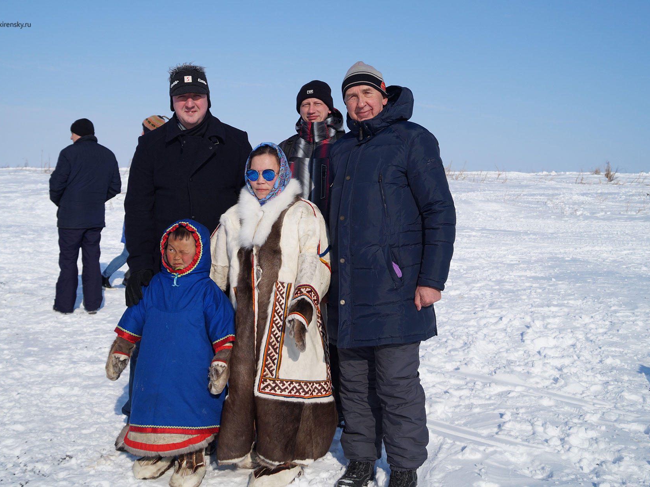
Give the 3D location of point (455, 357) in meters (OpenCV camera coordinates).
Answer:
(1.15, 1.00, 4.44)

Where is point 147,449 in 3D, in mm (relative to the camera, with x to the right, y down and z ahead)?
(-903, 1050, 2645)

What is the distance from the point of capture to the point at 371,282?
2.53 metres

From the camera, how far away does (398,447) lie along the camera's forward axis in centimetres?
255

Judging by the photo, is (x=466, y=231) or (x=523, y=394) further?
(x=466, y=231)

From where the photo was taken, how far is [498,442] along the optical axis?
3012 millimetres

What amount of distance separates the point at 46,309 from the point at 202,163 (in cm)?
406

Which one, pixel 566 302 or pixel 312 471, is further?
pixel 566 302

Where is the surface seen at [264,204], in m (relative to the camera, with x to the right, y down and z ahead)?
(-0.33, -0.21, 2.81)

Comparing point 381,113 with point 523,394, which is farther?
point 523,394

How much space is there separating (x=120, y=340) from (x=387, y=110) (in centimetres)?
187

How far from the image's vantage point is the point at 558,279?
6.91m

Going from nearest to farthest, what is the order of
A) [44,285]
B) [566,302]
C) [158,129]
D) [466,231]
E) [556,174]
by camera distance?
1. [158,129]
2. [566,302]
3. [44,285]
4. [466,231]
5. [556,174]

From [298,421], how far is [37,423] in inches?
72.7

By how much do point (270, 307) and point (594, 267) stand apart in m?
6.51

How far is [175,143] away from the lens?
10.1 ft

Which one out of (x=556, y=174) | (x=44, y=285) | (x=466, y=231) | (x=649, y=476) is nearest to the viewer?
(x=649, y=476)

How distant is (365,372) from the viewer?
110 inches

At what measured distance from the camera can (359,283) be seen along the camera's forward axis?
2.57 meters

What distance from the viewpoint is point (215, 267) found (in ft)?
9.63

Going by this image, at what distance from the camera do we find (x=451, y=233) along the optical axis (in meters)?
2.46

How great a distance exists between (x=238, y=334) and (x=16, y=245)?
823 cm

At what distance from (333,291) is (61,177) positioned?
4377mm
